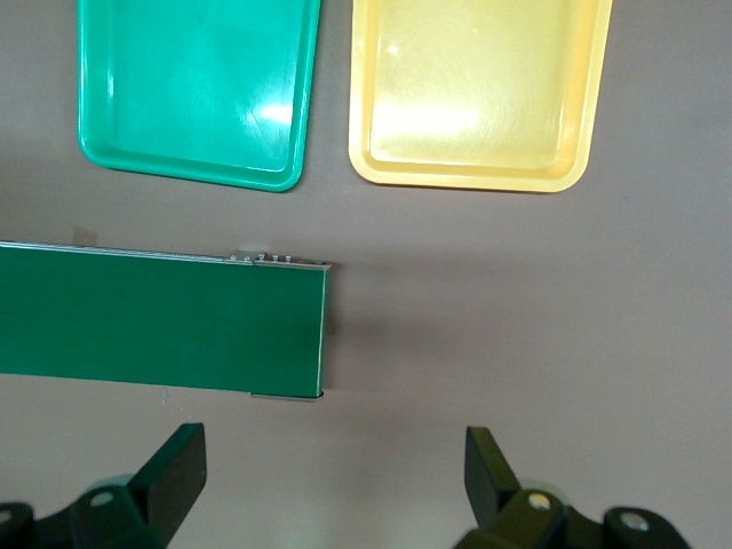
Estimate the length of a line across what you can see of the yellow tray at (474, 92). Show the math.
Physical size ≈ 26.4 cm
Edges: (352, 88), (596, 96)
Size in pixels = sqrt((596 - 352)^2 + (96 - 88)^2) = 244 px
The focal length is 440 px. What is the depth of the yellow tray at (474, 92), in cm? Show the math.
Distance from the camera = focal length * physical size / size in pixels = 440 * 26.4 / 244 = 47.6 cm
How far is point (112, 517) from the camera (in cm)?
9.9
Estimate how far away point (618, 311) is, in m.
0.55
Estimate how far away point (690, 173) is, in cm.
51.0
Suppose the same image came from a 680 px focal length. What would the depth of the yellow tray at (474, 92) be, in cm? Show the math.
Distance from the camera = focal length * physical size / size in pixels = 680 * 26.4 / 244 = 73.6 cm
